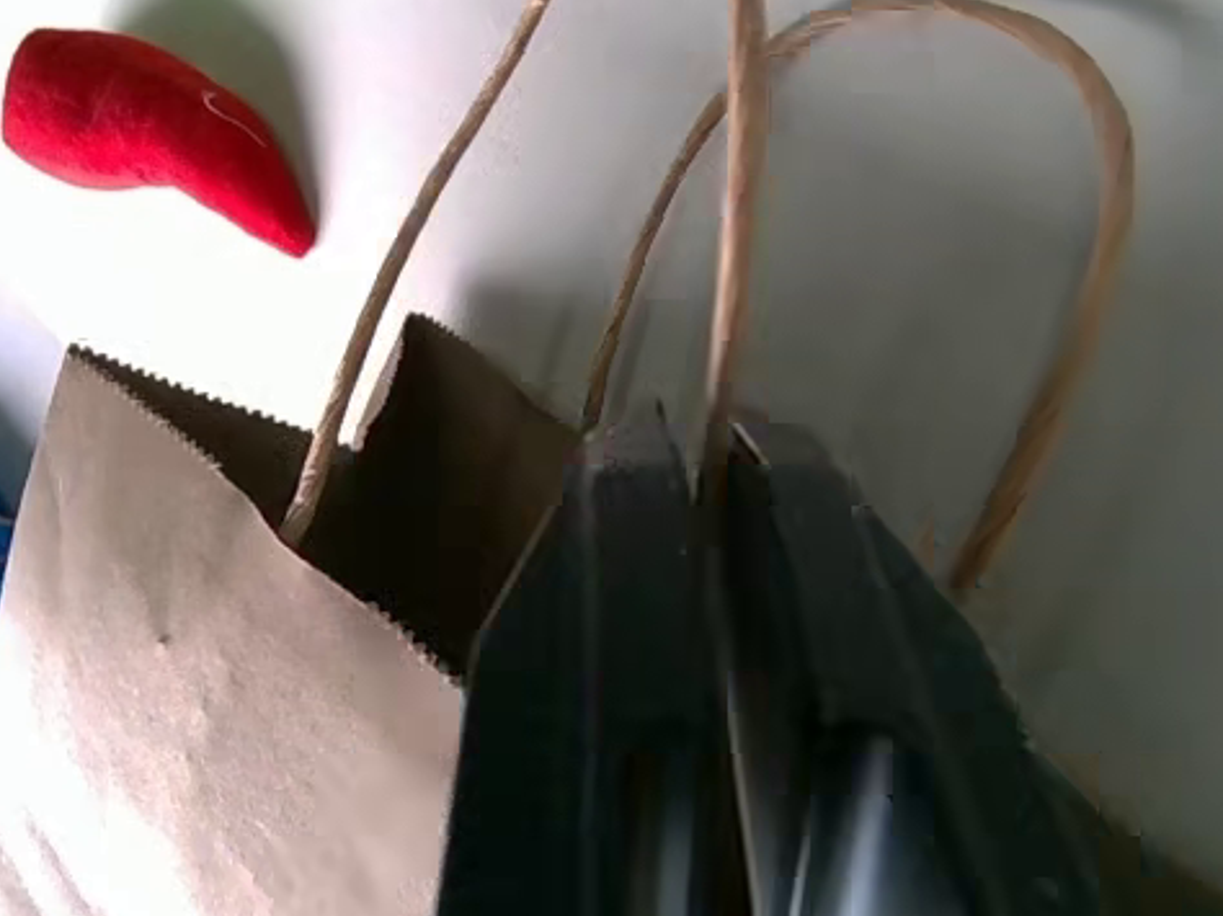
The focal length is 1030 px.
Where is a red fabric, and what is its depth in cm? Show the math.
Position in the image: (101, 109)
Edge pixels: (152, 185), (190, 67)
Apparent size = sqrt((190 - 152)^2 + (185 - 67)^2) = 124 px
Real size ≈ 3.2 cm
Depth = focal length * real size / apparent size = 1030 * 3.2 / 124 = 26.6 cm
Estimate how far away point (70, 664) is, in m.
0.169
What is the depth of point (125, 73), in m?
0.260
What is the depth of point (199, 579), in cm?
14.0
